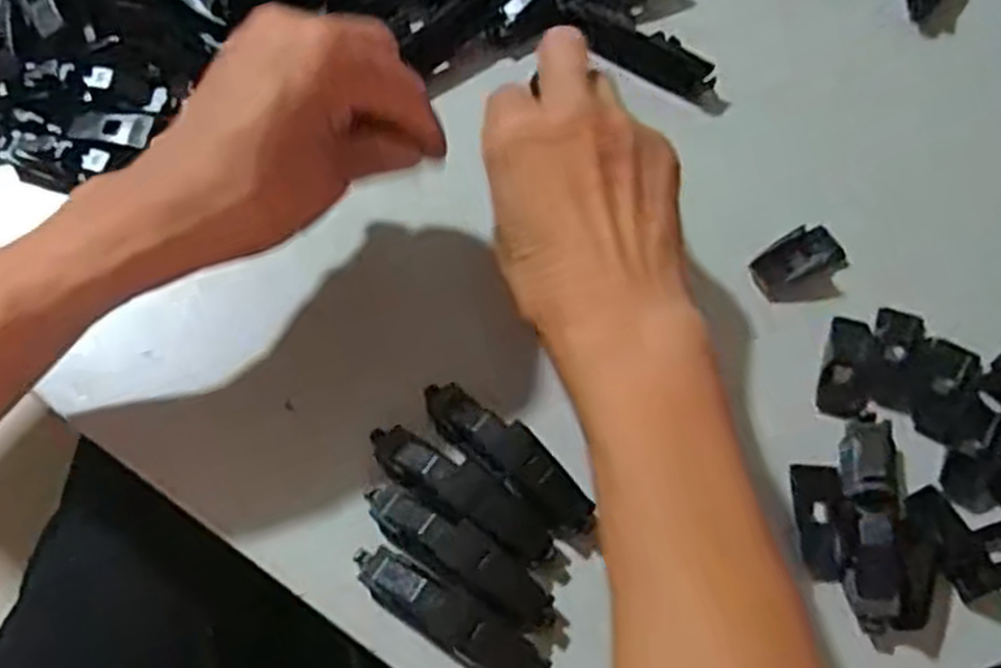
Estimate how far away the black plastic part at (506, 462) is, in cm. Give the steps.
Edge pixels: (431, 385), (594, 527)
True size ≈ 8.3 cm
Apparent size = √((594 − 431)² + (527 − 385)²) = 216 px
Focal length ≈ 910 px
Depth = focal length × true size ÷ apparent size = 910 × 8.3 ÷ 216 = 35.0 cm
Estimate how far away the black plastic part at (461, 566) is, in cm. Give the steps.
Edge pixels: (367, 493), (557, 617)
True size ≈ 8.3 cm
Apparent size = √((557 − 367)² + (617 − 493)²) = 227 px
Depth = focal length × true size ÷ apparent size = 910 × 8.3 ÷ 227 = 33.3 cm
